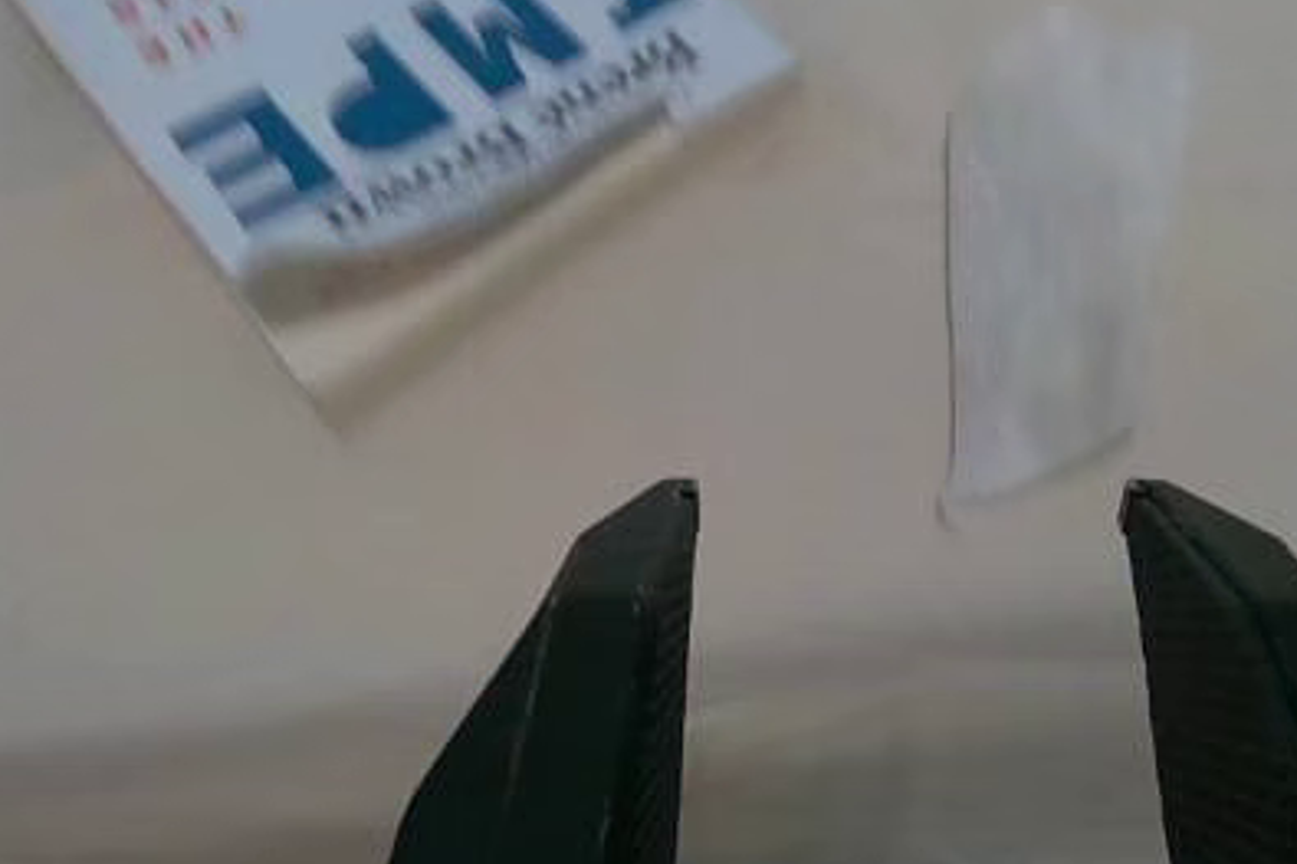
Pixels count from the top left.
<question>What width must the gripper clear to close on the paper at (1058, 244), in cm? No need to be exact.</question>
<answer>Close to 5 cm.</answer>
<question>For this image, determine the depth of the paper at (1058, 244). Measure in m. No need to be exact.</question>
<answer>0.30 m from the camera.</answer>
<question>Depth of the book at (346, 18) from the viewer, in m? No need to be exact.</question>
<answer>The book at (346, 18) sits about 0.33 m away.</answer>
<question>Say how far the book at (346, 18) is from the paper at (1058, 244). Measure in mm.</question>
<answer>Around 183 mm, point to point.</answer>
